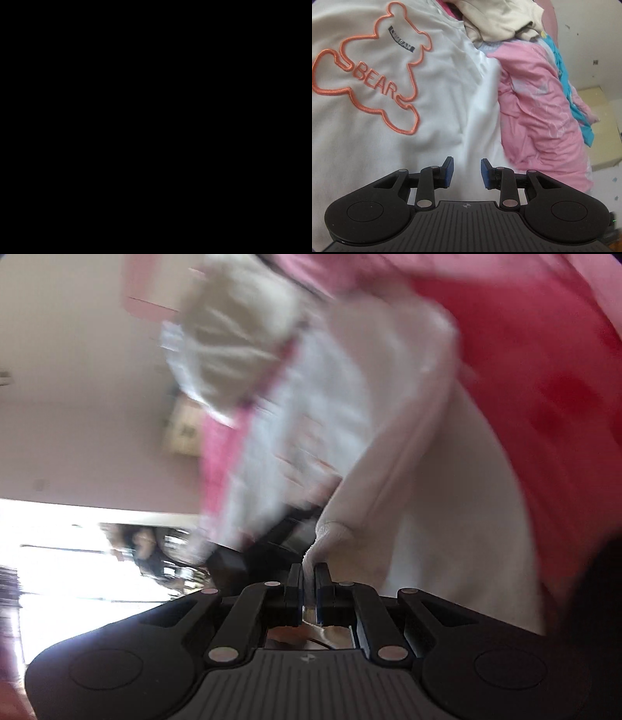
Query: For this image, determine the depth of the white sweatshirt at (432, 108). In cm, please.
Result: 18.0 centimetres.
Query: For this image, determine the depth of the crumpled pink garment at (540, 108). In cm, please.
Result: 33.9 centimetres.
Query: For this image, determine the depth of the beige garment at (502, 21). In cm, please.
Result: 32.0 centimetres.
Query: For this image, determine the depth of the surface at (351, 184). In cm, please.
Result: 8.0 centimetres.
Query: For this image, determine the depth of the surface at (498, 151). In cm, please.
Result: 28.5 centimetres.
